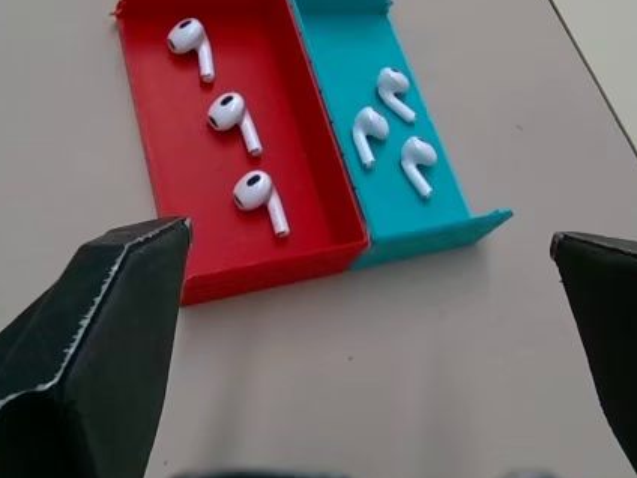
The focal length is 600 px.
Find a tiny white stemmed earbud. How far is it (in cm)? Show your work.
Pixel: (391, 83)
Edge pixels: (389, 68), (399, 115)
Apparent size = √((399 − 389)² + (115 − 68)²) = 48 px
Actual size ≈ 2.5 cm
Distance = focal length × actual size / apparent size = 600 × 2.5 / 48 = 31.2 cm
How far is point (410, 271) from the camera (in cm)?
27.1
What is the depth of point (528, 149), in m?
0.334
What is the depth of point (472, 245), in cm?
28.9
